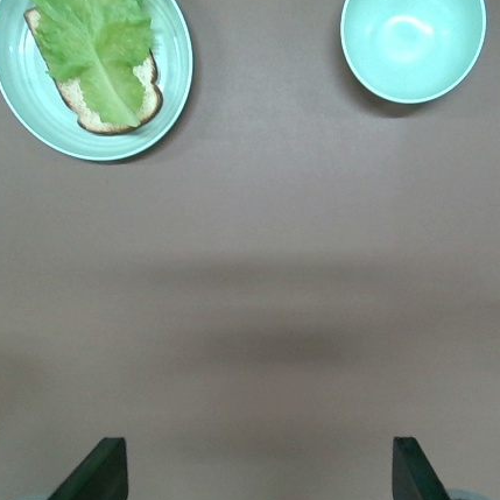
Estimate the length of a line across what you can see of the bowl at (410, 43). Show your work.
Physical span ≈ 12.7 cm
Edges: (343, 47), (480, 47)
Span in the image = 480 − 343 = 137 px
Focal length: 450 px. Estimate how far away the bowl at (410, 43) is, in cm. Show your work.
Distance from the camera = focal length × physical span ÷ span in the image = 450 × 12.7 ÷ 137 = 41.7 cm
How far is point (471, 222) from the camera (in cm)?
50.7
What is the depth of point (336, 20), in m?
0.460
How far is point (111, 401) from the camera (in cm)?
55.1
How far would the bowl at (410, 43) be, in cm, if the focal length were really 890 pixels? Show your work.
Distance from the camera = focal length × physical span ÷ span in the image = 890 × 12.7 ÷ 137 = 82.5 cm
